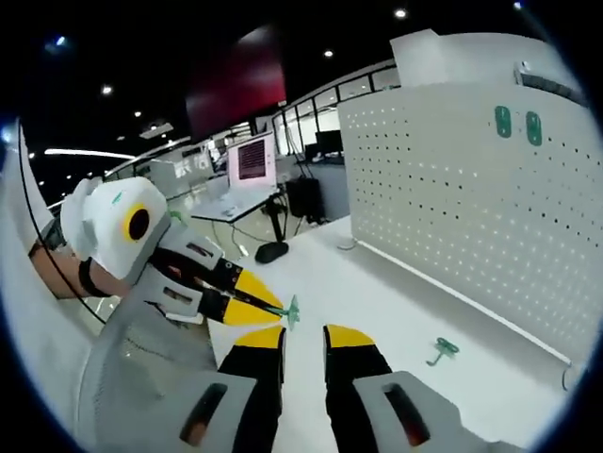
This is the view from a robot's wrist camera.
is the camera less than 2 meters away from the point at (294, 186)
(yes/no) no
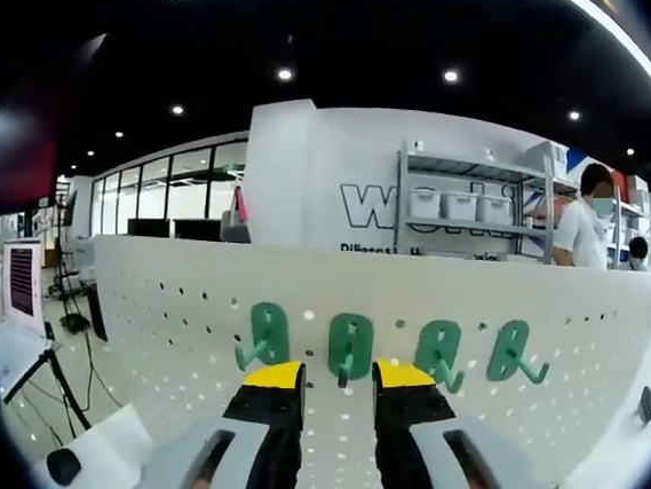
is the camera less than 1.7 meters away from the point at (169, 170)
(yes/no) no
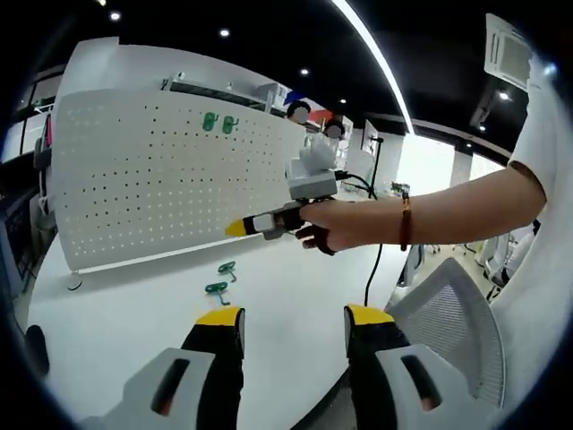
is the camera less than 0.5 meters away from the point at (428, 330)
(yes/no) yes
